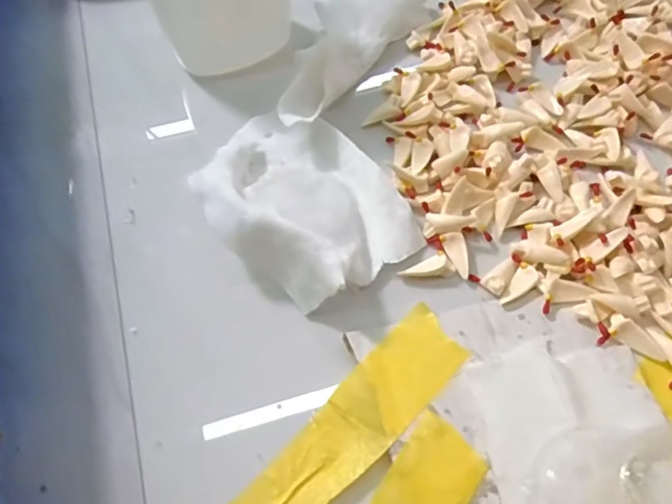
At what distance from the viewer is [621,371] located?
0.148 metres

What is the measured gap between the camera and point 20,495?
0.119 metres

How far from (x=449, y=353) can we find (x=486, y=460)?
0.028 meters

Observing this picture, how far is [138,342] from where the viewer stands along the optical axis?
156 millimetres

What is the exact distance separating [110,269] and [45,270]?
18mm

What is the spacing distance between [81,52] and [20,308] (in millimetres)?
103

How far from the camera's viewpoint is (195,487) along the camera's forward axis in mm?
141

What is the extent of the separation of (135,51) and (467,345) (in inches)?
6.17

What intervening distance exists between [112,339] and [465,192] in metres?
0.112

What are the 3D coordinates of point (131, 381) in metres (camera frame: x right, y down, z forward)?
(-0.055, 0.035, 0.150)

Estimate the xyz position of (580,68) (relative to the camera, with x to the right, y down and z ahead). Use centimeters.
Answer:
(8.7, -6.5, 19.9)

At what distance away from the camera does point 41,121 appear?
19.0 cm

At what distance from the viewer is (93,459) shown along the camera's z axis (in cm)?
13.9

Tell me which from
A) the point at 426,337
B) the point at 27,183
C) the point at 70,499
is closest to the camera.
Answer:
the point at 70,499

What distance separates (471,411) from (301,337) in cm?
5.0

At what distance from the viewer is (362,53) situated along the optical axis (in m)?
0.199

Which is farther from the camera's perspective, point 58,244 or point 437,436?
point 58,244

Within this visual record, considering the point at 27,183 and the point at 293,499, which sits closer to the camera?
the point at 293,499

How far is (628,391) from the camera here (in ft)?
0.478

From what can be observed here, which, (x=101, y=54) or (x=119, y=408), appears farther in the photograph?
(x=101, y=54)

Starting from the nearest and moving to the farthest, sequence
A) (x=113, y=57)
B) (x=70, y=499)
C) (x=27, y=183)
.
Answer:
1. (x=70, y=499)
2. (x=27, y=183)
3. (x=113, y=57)

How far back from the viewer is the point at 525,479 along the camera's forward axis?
13.5 centimetres

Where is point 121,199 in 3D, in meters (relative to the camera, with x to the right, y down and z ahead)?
(-0.067, -0.017, 0.177)
